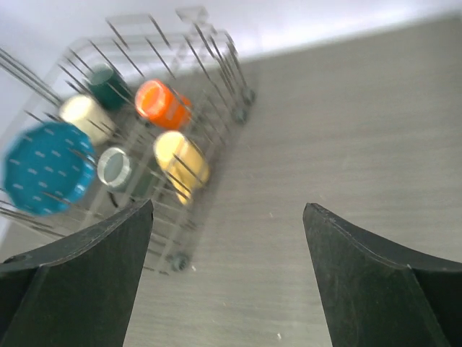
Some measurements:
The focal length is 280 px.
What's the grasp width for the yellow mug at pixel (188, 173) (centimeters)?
about 7.3 cm
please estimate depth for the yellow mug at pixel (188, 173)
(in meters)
about 0.486 m
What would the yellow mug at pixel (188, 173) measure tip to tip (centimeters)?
about 11.9 cm
